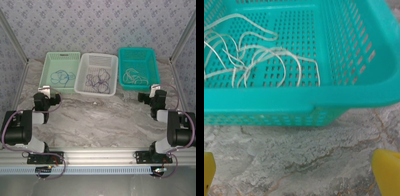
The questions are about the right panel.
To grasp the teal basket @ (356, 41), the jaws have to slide right.
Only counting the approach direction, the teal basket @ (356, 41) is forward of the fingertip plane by 8.7 centimeters.
